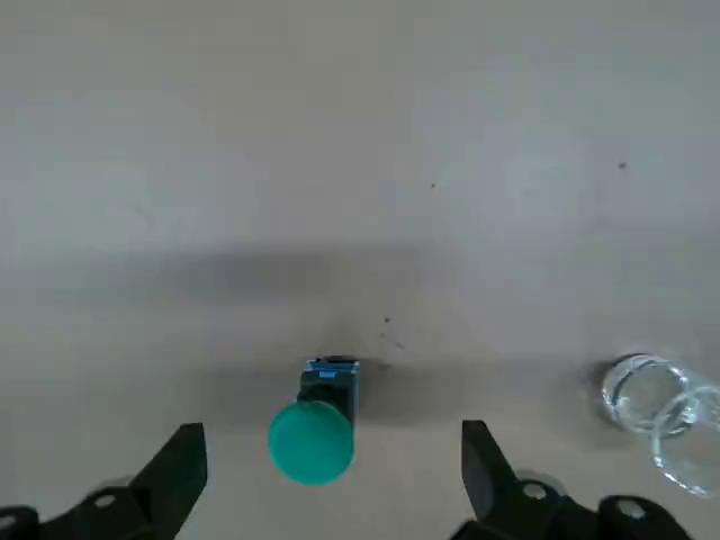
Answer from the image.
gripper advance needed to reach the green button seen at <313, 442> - 2.8 centimetres
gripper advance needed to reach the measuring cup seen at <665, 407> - 8.9 centimetres
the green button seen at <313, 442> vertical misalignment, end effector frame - down: 2.2 centimetres
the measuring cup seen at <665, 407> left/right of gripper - right
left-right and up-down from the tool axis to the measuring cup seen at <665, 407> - right: 18.2 centimetres, then down: 3.3 centimetres
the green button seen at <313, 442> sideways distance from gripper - left: 1.2 centimetres
